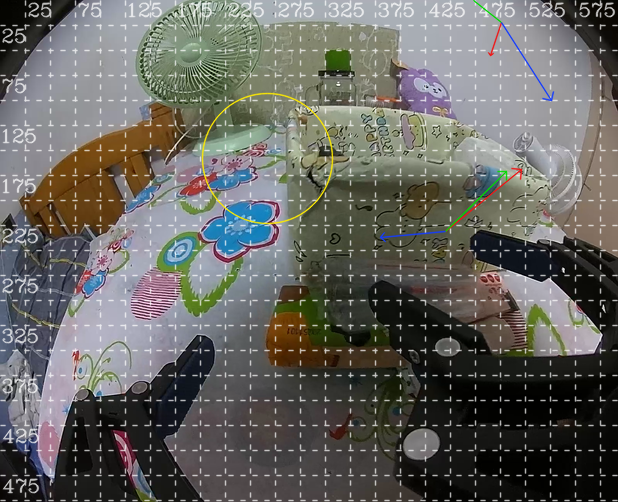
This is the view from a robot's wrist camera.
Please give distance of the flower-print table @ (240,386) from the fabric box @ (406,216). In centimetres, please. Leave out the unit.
13.3
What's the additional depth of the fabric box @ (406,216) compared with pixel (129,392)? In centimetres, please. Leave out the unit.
5.2
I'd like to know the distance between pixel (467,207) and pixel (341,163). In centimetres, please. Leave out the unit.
8.0
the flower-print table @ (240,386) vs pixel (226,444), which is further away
flower-print table @ (240,386)
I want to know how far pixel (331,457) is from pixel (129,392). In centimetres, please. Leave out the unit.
10.1
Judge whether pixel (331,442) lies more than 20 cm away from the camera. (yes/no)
No.
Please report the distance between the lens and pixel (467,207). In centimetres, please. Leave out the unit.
11.1
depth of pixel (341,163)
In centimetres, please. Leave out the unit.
9.0
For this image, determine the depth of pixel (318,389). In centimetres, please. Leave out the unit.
12.4
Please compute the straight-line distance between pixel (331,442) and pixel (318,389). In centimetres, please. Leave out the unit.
3.3
